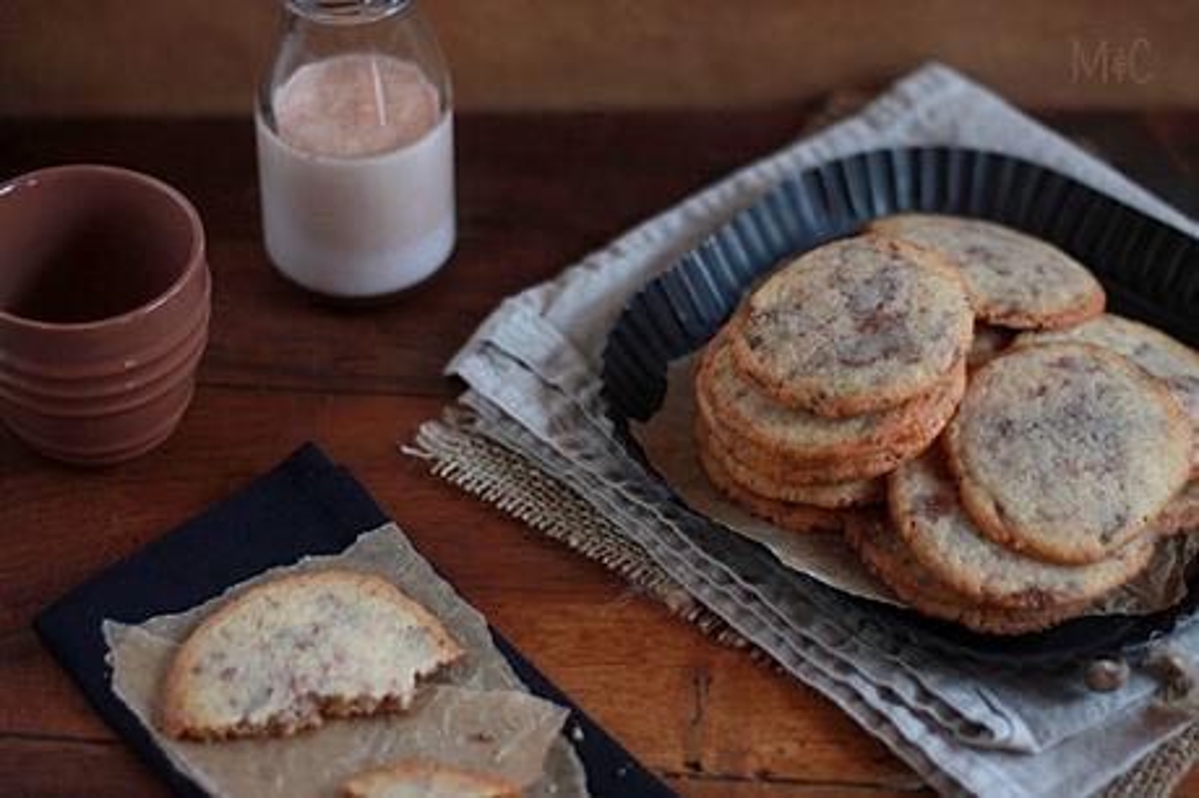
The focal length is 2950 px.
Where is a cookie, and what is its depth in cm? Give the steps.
Location: (301, 658)
Edges: (165, 692), (439, 624)
Size in pixels = √((439 − 165)² + (692 − 624)²) = 282 px
Physical size ≈ 8.4 cm
Distance = focal length × physical size ÷ size in pixels = 2950 × 8.4 ÷ 282 = 87.9 cm
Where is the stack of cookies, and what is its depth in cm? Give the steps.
Location: (832, 379)
Edges: (731, 496), (937, 256)
Size in pixels = √((937 − 731)² + (496 − 256)²) = 316 px
Physical size ≈ 9.8 cm
Distance = focal length × physical size ÷ size in pixels = 2950 × 9.8 ÷ 316 = 91.5 cm
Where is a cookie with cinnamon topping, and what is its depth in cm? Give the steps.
Location: (853, 327)
Edges: (733, 350), (968, 303)
Size in pixels = √((968 − 733)² + (350 − 303)²) = 240 px
Physical size ≈ 7.5 cm
Distance = focal length × physical size ÷ size in pixels = 2950 × 7.5 ÷ 240 = 92.2 cm
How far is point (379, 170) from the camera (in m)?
0.984
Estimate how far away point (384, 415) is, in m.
0.987
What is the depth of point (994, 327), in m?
0.962
